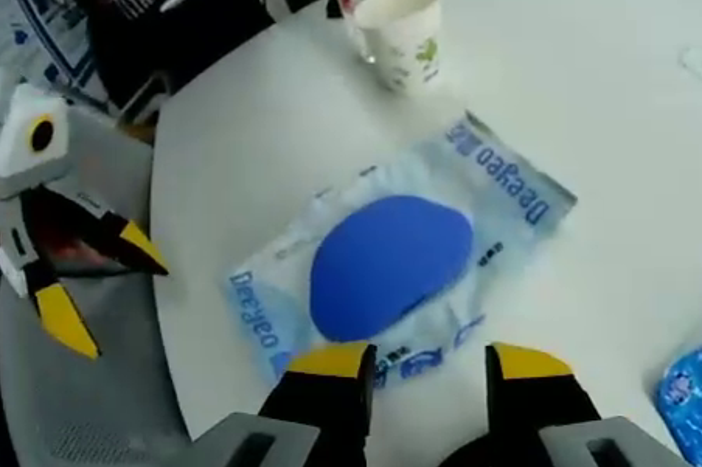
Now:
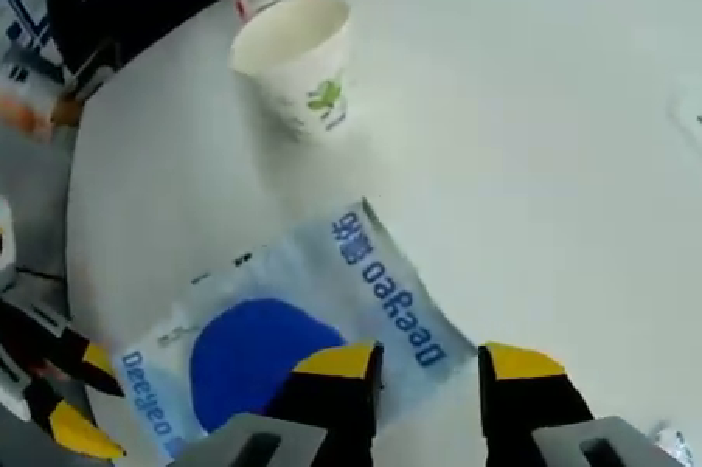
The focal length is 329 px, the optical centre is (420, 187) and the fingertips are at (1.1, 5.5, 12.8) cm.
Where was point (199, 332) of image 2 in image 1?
[321, 240]
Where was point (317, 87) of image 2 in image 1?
[423, 42]
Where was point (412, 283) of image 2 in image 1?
[517, 159]
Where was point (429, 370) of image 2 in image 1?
[536, 226]
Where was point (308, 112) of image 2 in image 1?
[415, 63]
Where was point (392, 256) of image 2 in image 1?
[498, 145]
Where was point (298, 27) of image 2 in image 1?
[402, 1]
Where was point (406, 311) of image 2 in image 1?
[515, 177]
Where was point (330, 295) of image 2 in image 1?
[450, 183]
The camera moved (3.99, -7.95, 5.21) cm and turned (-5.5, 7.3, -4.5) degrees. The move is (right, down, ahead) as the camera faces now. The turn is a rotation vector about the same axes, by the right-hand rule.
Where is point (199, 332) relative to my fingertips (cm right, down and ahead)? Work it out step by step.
Match in image 1: (321, 240)
Lens distortion: too large to triangulate
Depth ≈ 15.2 cm
Right of the camera ≈ -13.4 cm
Down from the camera ≈ 8.8 cm
From the fingertips = (right, down, depth) - fingertips = (-13.4, 8.8, 15.2) - (1.1, 5.5, 12.8) = (-14.5, 3.3, 2.4) cm
Is that point where the fingertips would close? no
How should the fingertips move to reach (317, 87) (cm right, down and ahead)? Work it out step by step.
Match in image 1: (423, 42)
Lens distortion: too large to triangulate
Depth ≈ 16.8 cm
Right of the camera ≈ -5.6 cm
Down from the camera ≈ -5.5 cm
From the fingertips = (right, down, depth) - fingertips = (-5.6, -5.5, 16.8) - (1.1, 5.5, 12.8) = (-6.7, -11.0, 4.0) cm
Is that point where the fingertips would close? no
